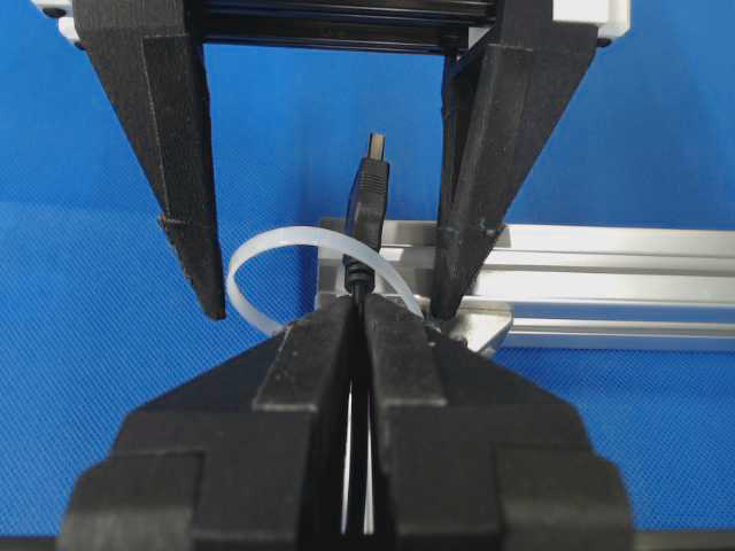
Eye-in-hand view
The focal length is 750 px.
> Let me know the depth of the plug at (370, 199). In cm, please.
Estimated at 17.1 centimeters.
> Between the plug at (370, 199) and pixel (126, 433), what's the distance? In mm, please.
Roughly 98 millimeters.
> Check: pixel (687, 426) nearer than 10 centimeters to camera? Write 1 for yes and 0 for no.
0
